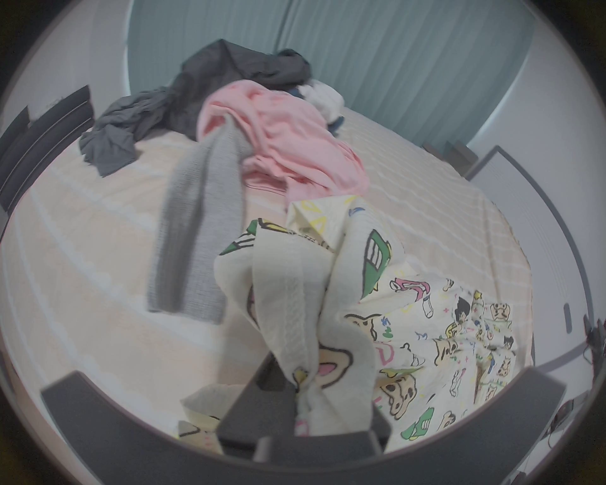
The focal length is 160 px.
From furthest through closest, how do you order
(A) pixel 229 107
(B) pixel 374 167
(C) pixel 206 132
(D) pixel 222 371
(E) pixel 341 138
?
1. (E) pixel 341 138
2. (B) pixel 374 167
3. (C) pixel 206 132
4. (A) pixel 229 107
5. (D) pixel 222 371

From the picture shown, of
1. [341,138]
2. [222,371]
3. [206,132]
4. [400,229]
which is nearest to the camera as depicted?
[222,371]

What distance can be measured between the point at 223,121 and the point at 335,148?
0.154 m

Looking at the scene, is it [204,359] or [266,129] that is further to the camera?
[266,129]

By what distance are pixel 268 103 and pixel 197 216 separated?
0.495 ft

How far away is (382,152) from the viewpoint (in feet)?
1.544

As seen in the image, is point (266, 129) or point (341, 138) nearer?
point (266, 129)

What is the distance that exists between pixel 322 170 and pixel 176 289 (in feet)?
0.639

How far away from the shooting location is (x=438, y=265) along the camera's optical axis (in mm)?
242

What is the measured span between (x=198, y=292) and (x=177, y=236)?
0.049m

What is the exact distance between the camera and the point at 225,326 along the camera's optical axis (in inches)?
4.61

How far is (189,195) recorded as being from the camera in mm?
126

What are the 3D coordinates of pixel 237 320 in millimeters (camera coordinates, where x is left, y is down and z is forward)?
(54, 65, 122)

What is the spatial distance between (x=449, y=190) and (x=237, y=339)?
90.9cm

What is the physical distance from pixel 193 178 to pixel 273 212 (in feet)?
0.315

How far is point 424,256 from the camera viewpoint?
238mm

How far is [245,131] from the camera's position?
15.5 cm

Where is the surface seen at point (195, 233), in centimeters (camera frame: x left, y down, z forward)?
(9.8, -0.8, 13.4)

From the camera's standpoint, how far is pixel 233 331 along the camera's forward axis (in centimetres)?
11.7

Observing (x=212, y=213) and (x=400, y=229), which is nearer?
(x=212, y=213)

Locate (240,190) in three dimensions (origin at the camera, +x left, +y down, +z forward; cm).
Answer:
(6.2, -5.2, 15.2)

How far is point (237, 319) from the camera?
0.123 m

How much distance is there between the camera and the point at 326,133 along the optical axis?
209mm
